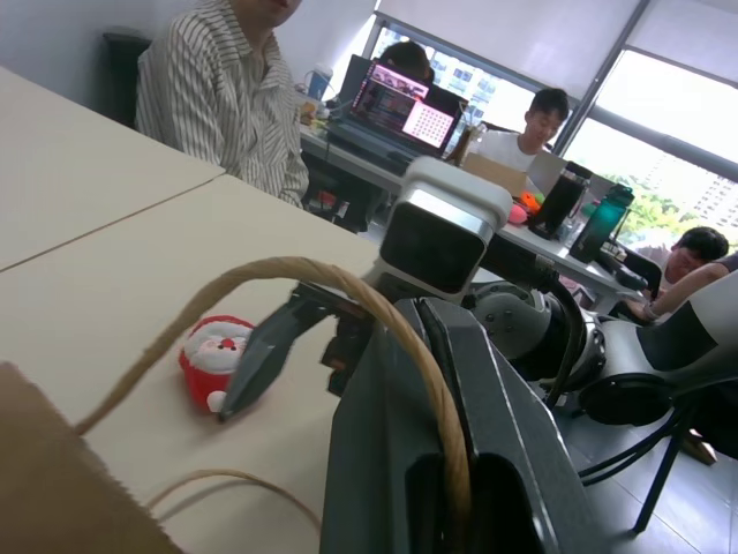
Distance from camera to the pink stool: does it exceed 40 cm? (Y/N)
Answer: I can't see the pink stool here.
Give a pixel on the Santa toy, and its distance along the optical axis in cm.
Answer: (215, 359), 30 cm
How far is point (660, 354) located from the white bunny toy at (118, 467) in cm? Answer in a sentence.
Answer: This photo doesn't show any white bunny toy.
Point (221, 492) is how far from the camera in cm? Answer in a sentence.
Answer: Point (221, 492) is at a depth of 27 cm.
